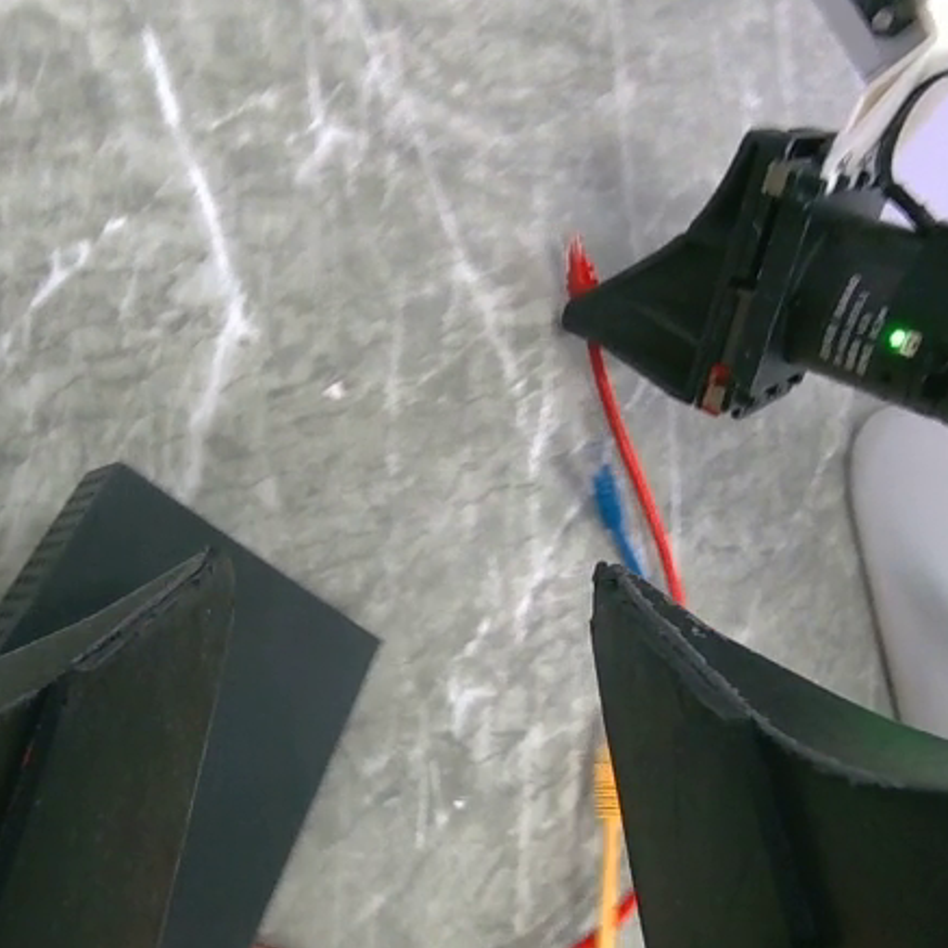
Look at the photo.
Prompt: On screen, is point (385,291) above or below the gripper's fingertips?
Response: Above.

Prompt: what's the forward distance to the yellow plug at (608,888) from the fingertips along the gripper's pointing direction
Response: Approximately 0.012 m.

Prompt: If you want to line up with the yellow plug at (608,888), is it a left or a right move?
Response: Right.

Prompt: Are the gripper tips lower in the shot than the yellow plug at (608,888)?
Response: No.

